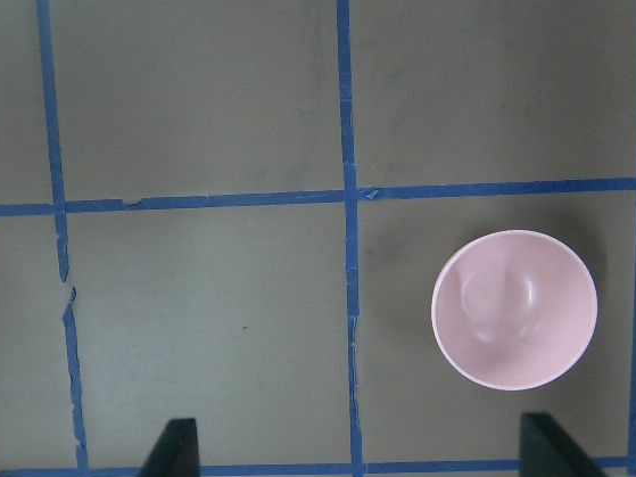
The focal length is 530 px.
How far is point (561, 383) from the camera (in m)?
0.447
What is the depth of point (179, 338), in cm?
45.0
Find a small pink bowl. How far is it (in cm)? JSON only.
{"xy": [514, 297], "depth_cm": 43.5}
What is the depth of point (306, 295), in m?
0.443
